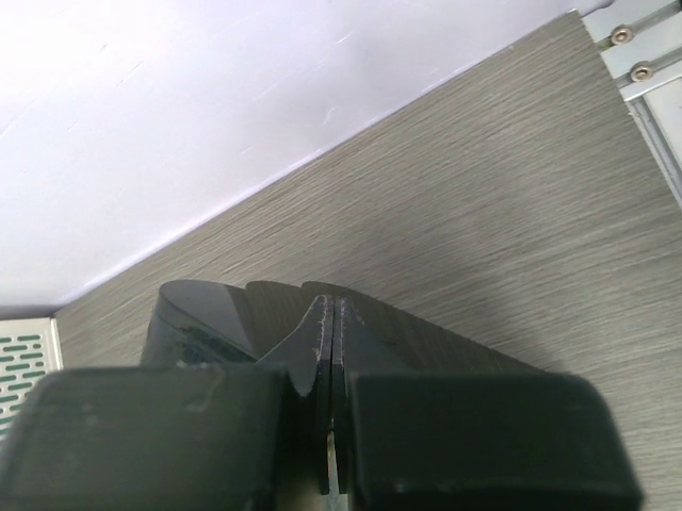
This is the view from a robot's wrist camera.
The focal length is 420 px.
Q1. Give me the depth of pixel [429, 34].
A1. 10.5 inches.

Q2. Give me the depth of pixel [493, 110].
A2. 11.7 inches.

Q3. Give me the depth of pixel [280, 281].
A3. 14.9 inches.

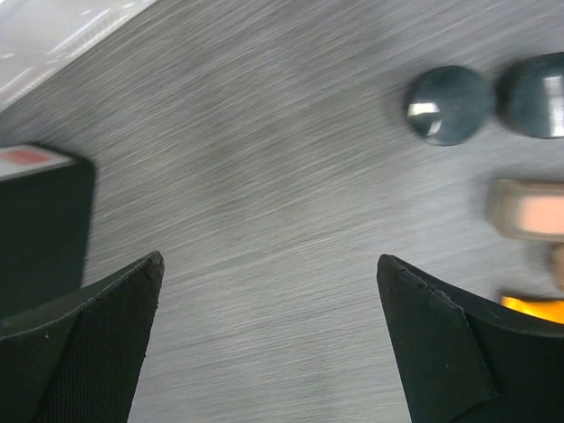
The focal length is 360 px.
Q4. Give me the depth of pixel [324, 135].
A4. 10.0 inches.

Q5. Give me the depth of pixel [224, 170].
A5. 11.1 inches.

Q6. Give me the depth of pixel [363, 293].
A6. 11.2 inches.

